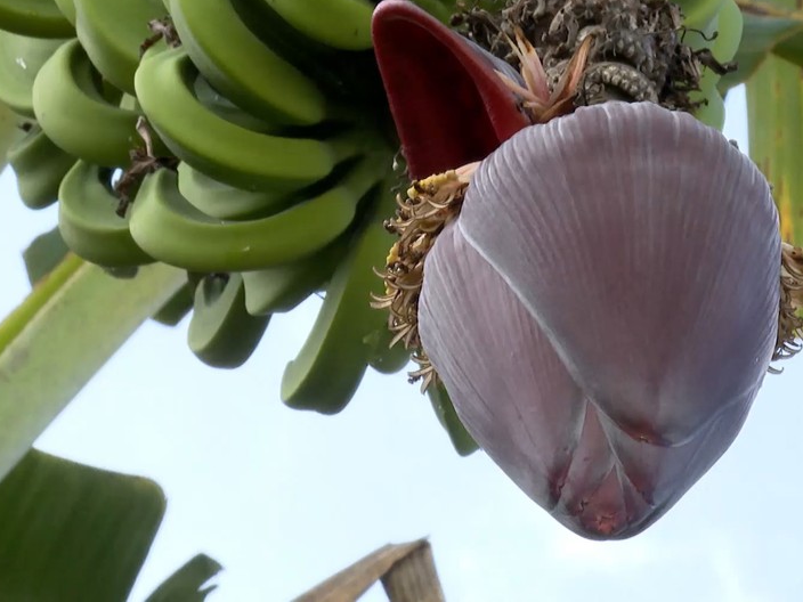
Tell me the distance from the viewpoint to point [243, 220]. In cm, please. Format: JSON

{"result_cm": 91.9}

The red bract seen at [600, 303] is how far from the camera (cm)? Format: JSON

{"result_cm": 66.9}

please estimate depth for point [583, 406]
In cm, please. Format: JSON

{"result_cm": 68.2}

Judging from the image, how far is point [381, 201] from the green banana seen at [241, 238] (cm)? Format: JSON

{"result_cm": 8.3}

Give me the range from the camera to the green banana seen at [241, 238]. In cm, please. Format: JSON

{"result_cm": 89.6}

